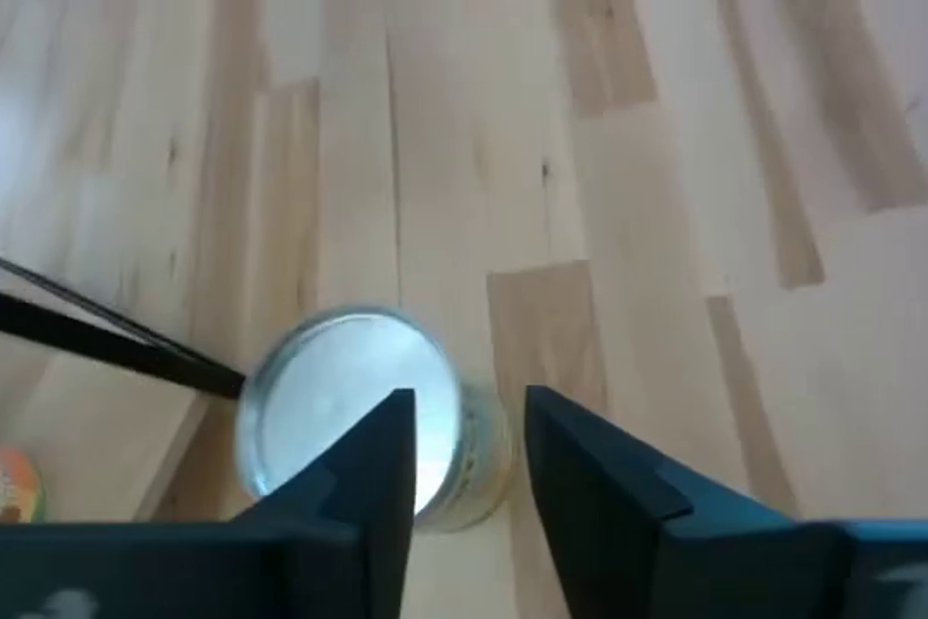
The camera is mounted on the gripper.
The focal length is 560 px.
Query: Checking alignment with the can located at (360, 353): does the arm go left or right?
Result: From what I can see, left.
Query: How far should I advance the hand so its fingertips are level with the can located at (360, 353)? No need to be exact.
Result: Roughly 5 centimetres ahead of the tips.
